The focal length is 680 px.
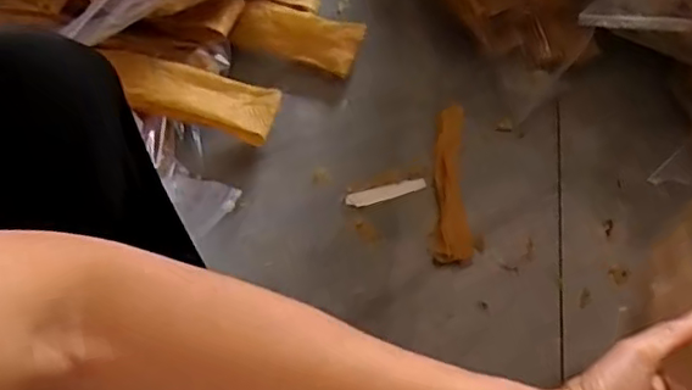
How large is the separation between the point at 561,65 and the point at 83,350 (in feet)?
2.49

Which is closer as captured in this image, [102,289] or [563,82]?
[102,289]

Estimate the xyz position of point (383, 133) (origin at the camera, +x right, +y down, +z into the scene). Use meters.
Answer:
(0.051, -0.082, 0.903)

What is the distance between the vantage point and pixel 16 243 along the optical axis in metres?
0.30

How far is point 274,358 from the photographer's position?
0.30 metres

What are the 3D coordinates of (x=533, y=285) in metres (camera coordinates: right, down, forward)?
(0.226, 0.110, 0.799)

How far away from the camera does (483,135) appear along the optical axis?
89.1 centimetres

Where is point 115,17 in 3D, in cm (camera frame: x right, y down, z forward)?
(-24.8, -19.5, 79.1)

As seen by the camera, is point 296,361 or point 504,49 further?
point 504,49

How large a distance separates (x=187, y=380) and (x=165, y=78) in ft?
2.11

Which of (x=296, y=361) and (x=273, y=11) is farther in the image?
(x=273, y=11)

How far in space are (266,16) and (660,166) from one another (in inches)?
22.29

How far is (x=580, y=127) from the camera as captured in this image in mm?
886

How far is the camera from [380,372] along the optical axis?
306 millimetres

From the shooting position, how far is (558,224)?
836mm

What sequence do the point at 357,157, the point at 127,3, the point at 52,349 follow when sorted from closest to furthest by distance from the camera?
the point at 52,349
the point at 127,3
the point at 357,157

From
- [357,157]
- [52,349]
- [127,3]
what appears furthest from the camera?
[357,157]

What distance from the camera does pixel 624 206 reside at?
2.726ft

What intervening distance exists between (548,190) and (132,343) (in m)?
0.67

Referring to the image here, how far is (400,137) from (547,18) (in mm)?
250

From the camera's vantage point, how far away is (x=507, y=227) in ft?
2.73

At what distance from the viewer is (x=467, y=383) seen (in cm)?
31.1

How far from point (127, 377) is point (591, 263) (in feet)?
2.11
